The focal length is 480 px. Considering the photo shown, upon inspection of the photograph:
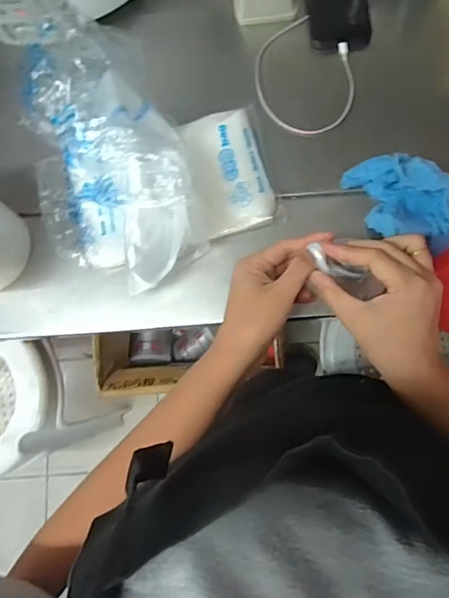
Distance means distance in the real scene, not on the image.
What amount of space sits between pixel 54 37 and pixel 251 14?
9.29 inches

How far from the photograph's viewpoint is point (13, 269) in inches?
23.04

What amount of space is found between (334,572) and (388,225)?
362 millimetres

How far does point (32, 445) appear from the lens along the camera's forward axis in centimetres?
97.3

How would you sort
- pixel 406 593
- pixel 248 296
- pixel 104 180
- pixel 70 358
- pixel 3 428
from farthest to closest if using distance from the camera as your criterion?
pixel 70 358 > pixel 3 428 > pixel 104 180 > pixel 248 296 > pixel 406 593

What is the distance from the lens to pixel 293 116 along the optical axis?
0.590 meters

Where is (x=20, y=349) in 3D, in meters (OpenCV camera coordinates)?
(-0.365, 0.086, 0.934)

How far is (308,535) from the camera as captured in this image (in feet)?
0.728

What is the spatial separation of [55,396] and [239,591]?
871mm

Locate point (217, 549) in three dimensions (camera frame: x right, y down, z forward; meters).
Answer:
(-0.001, 0.104, 0.212)

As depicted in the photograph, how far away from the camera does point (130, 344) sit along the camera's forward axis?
112.1 cm

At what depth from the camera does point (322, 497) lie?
0.792 feet

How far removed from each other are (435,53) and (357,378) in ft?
1.834

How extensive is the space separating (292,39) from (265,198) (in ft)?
0.752

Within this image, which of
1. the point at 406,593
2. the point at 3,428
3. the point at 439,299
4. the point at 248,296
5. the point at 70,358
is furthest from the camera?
the point at 70,358

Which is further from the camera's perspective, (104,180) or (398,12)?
(398,12)

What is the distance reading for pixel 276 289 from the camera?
0.399 meters

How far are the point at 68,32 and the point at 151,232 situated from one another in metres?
0.255

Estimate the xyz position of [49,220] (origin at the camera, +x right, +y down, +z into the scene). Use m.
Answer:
(-0.200, -0.094, 0.575)

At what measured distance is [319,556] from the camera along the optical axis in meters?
0.214

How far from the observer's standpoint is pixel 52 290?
580mm

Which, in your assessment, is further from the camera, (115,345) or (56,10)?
(115,345)

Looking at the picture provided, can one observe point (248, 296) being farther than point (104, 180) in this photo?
No
